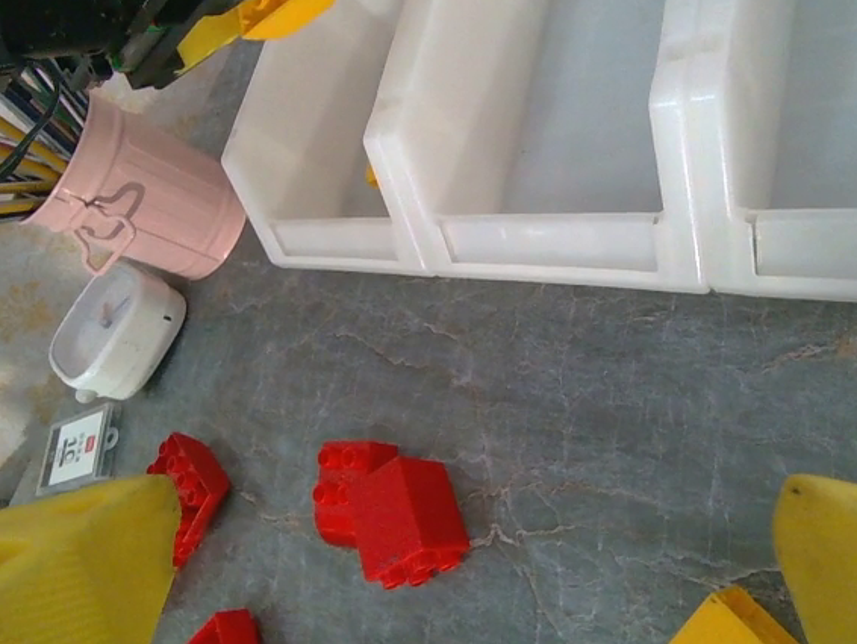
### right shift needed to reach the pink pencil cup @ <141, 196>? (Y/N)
N

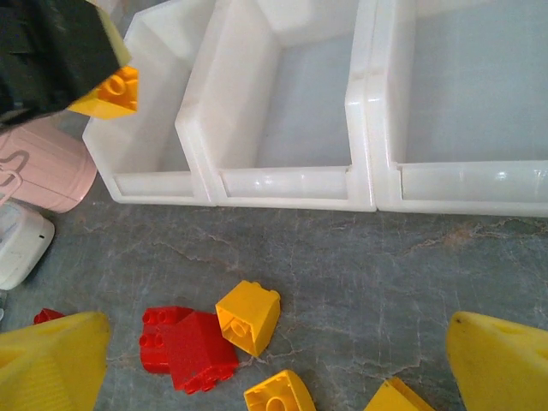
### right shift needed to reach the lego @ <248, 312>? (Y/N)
N

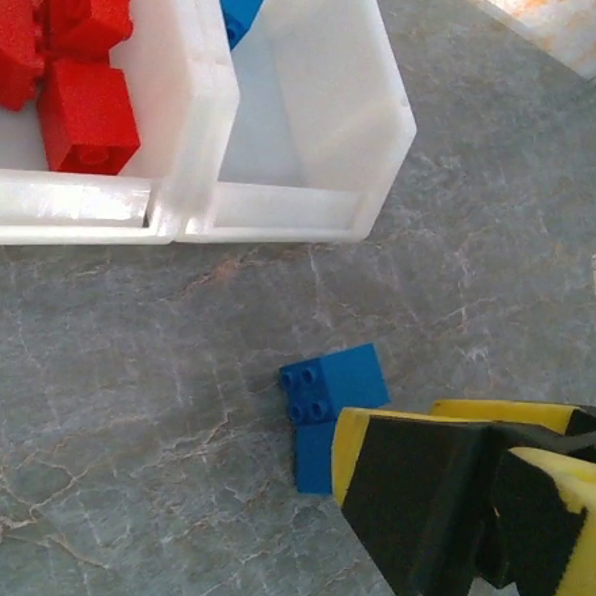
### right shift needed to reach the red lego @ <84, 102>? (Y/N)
N

